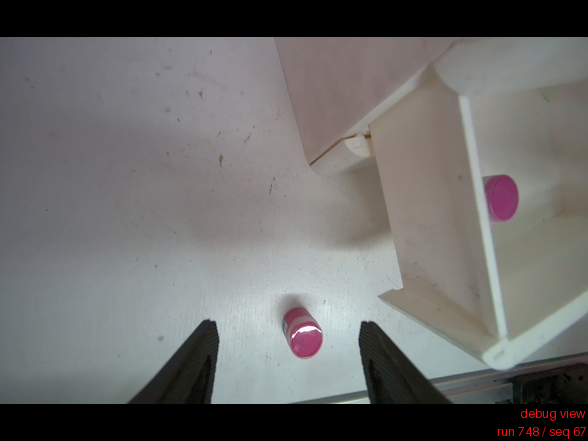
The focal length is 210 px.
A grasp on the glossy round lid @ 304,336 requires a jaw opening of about 1.2 inches.
